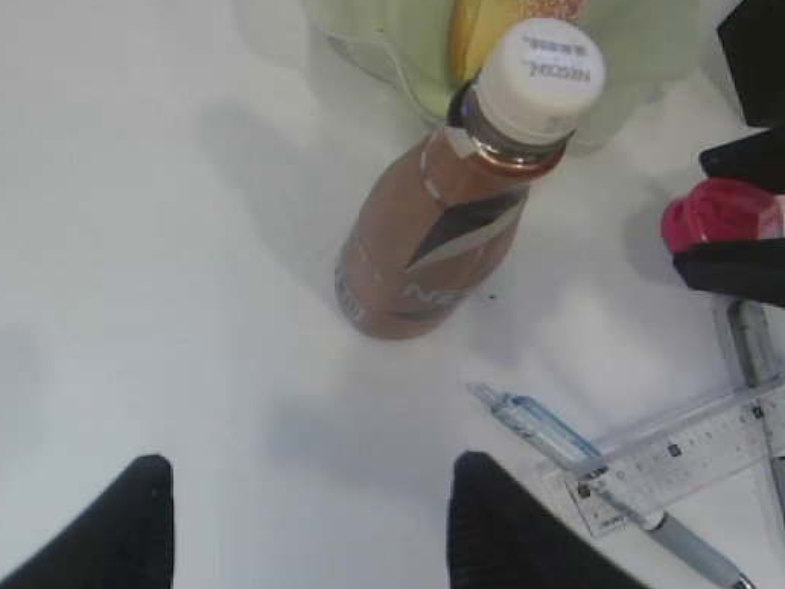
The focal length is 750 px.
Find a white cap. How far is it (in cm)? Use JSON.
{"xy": [543, 75], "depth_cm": 20.1}
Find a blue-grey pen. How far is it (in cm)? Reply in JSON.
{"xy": [522, 414], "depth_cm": 33.5}
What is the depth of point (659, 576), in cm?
32.8
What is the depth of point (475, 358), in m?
0.35
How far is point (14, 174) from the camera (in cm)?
34.8
